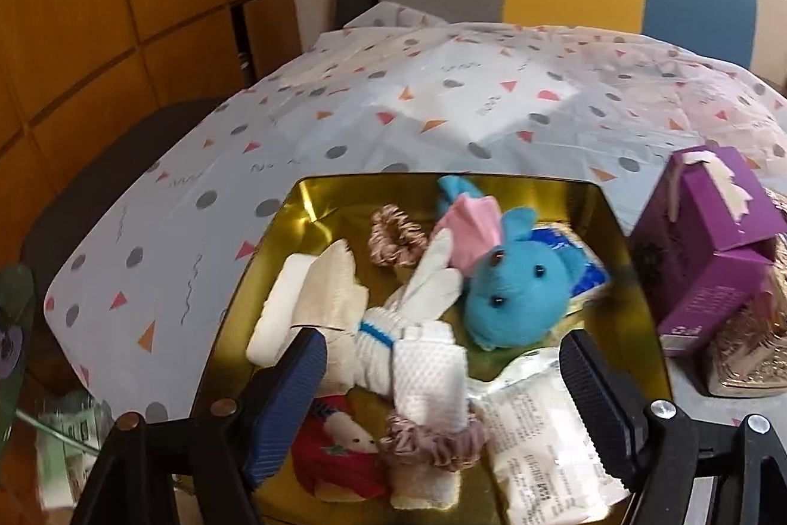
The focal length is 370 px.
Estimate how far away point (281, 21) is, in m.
1.17
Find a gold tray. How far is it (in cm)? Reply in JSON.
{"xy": [324, 210], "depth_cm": 34.7}
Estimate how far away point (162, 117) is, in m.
0.62
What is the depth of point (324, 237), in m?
0.34
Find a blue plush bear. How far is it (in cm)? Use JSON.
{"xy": [519, 288], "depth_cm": 21.3}
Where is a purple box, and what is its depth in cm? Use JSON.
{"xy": [705, 263], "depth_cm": 17.2}
